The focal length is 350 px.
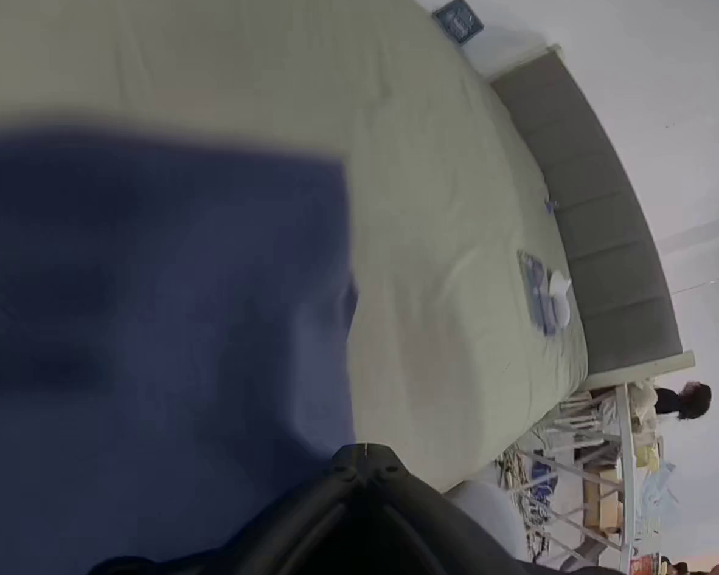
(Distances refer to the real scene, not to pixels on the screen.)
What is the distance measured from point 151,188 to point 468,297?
29.7 centimetres

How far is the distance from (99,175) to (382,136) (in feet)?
0.780

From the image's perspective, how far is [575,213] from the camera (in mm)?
879

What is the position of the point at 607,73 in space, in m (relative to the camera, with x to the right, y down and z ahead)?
(1.110, -0.999, 1.102)

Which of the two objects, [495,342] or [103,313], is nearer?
[103,313]

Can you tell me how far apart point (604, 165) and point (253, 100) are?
106.2 centimetres

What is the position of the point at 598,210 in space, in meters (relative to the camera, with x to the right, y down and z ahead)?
(0.694, -0.234, 0.834)

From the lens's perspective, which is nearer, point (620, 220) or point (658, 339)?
point (658, 339)

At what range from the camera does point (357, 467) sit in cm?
9.1

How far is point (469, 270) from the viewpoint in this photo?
35.7 cm

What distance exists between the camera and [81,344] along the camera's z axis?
91 mm

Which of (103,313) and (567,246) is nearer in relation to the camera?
(103,313)

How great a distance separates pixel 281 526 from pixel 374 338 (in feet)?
0.498

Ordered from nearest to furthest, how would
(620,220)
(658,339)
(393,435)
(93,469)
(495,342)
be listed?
1. (93,469)
2. (393,435)
3. (495,342)
4. (658,339)
5. (620,220)

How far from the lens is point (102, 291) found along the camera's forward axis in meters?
0.100

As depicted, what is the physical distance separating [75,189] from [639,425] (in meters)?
1.057

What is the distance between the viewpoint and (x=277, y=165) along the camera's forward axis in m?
0.182

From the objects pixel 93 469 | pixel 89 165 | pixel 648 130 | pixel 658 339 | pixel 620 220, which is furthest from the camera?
pixel 648 130

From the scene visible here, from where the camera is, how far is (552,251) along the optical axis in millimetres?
793

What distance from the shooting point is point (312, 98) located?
22.5 cm

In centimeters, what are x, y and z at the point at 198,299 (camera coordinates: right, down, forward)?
(-6.5, 0.4, 13.0)

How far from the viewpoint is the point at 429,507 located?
0.225 feet

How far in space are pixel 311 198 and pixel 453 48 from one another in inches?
36.39
